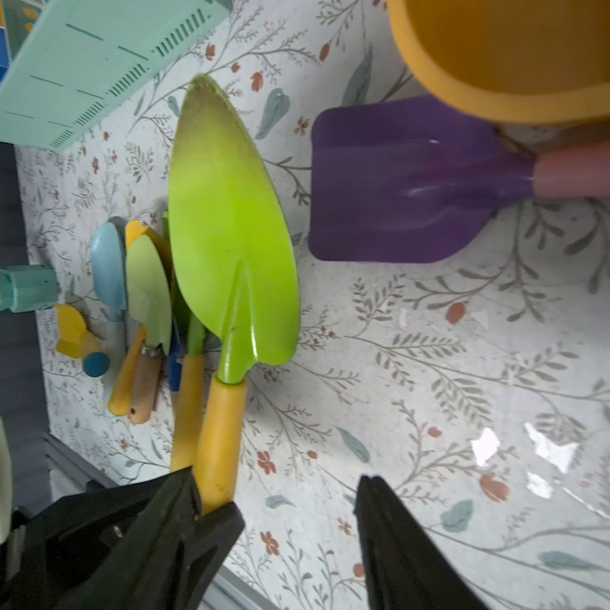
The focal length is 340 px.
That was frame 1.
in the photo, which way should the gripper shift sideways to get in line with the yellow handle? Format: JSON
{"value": "left"}
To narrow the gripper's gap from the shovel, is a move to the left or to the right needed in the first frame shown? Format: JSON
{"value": "left"}
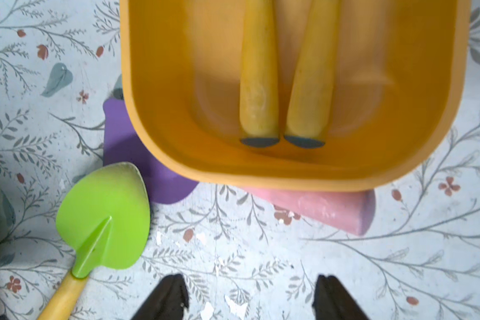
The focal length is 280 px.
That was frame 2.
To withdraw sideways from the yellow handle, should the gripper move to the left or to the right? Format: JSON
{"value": "left"}
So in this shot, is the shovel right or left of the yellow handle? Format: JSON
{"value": "left"}
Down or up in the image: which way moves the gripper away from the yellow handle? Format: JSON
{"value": "down"}
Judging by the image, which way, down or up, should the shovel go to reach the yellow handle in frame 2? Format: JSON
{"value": "up"}
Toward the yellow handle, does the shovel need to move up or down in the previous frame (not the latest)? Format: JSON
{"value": "down"}
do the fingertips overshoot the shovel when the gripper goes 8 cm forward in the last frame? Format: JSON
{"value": false}
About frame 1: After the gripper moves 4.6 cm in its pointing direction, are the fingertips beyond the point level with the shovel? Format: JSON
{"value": false}
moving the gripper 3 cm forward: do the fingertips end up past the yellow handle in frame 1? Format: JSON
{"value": false}
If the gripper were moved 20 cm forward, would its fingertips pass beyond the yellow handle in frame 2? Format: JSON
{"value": true}
